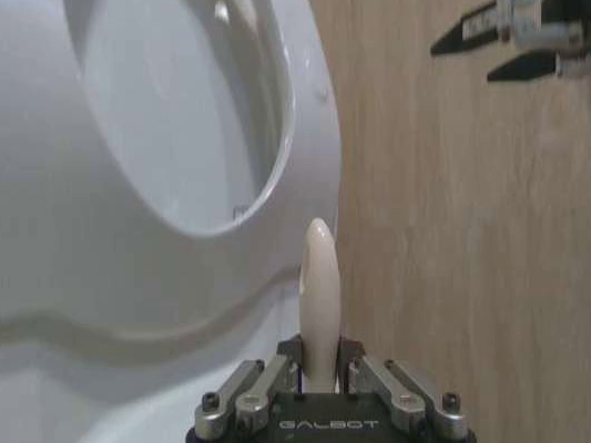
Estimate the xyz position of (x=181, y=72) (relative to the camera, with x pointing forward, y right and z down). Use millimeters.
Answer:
(408, -127, -125)

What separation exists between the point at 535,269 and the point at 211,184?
495 mm

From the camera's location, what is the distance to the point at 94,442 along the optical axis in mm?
269

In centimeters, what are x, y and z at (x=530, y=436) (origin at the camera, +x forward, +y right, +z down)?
(53.8, 37.0, 25.4)

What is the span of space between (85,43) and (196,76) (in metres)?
0.115

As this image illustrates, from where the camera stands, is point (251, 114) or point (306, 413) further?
point (251, 114)

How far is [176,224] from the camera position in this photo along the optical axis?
0.940 feet

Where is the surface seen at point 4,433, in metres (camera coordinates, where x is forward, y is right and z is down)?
(0.236, -0.190, 0.105)

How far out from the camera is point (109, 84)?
0.349 metres

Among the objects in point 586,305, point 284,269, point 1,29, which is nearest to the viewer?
point 1,29

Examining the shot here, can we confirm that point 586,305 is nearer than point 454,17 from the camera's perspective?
Yes

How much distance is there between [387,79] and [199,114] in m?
0.431

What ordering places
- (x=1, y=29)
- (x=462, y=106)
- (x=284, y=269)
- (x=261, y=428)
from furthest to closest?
(x=462, y=106) > (x=284, y=269) > (x=1, y=29) > (x=261, y=428)

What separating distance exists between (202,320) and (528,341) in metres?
0.503

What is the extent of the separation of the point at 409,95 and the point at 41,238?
61.5cm

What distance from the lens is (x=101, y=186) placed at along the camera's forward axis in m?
0.243

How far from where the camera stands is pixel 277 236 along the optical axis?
0.377 m

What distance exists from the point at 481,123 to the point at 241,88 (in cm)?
40.9

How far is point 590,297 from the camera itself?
497 mm

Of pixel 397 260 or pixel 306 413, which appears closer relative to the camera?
pixel 306 413

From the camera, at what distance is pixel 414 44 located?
2.210 ft

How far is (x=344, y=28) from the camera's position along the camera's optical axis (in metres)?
0.776

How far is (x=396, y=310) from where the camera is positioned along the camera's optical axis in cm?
68.2
